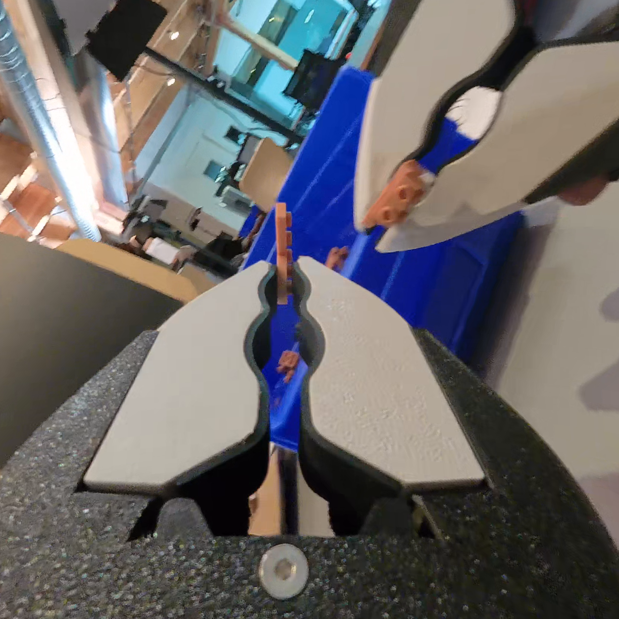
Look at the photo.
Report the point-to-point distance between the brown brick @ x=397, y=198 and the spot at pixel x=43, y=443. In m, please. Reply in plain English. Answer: The vector from the brown brick @ x=397, y=198 to the spot at pixel x=43, y=443 has a length of 0.105 m.
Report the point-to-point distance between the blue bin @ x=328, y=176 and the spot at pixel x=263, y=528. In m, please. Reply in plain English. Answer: The vector from the blue bin @ x=328, y=176 to the spot at pixel x=263, y=528 has a length of 0.330 m.
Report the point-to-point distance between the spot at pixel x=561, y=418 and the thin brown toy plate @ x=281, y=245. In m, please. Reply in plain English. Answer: The vector from the spot at pixel x=561, y=418 to the thin brown toy plate @ x=281, y=245 has a length of 0.151 m.
